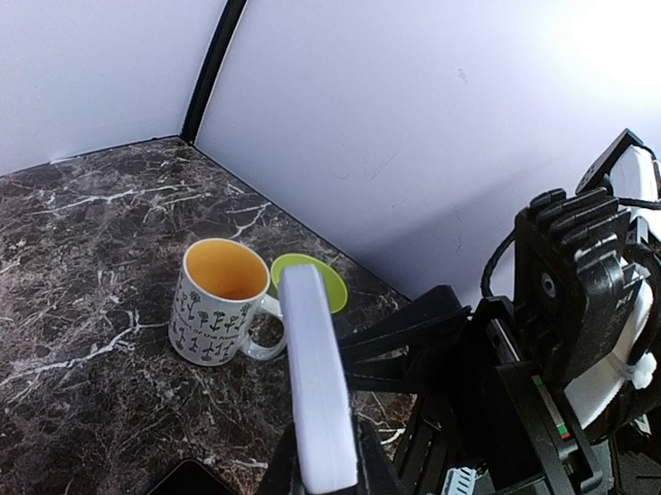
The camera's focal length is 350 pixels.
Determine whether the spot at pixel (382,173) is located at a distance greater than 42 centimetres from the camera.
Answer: Yes
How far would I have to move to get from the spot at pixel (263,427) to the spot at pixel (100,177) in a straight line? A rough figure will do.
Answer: 48 centimetres
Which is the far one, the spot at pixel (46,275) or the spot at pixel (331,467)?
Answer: The spot at pixel (46,275)
